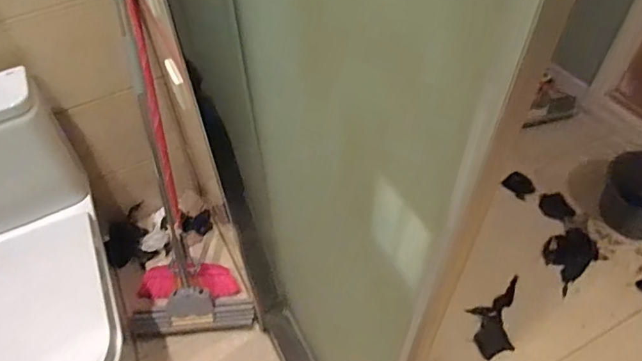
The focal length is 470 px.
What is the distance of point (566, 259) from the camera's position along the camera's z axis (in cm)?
157.1

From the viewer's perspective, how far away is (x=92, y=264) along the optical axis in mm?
1159

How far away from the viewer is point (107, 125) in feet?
4.650

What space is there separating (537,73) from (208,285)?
140.8 centimetres

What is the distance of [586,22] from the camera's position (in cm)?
167.6

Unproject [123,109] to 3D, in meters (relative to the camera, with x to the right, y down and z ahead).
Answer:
(-0.626, -0.223, 1.435)

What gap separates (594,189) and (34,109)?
5.758ft

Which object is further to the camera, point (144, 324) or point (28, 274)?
point (144, 324)

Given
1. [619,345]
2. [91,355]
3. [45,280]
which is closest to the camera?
[91,355]

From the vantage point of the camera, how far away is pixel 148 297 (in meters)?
1.600

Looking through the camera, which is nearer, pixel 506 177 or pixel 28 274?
pixel 28 274

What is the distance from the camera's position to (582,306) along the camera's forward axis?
1481 millimetres

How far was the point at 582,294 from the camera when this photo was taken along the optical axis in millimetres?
1506

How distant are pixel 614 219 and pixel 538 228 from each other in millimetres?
237

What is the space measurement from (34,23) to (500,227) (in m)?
1.527

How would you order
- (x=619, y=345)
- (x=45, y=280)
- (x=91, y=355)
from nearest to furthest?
(x=91, y=355), (x=45, y=280), (x=619, y=345)

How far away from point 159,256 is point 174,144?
1.311 ft

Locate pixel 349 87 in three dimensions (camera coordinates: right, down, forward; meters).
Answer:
(0.072, -0.254, 1.277)

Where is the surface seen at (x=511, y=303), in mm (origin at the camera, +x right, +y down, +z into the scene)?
(560, 364, 1491)

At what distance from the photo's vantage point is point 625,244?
158.8 centimetres

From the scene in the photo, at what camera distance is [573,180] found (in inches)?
68.72

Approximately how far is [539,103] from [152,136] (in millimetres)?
1444
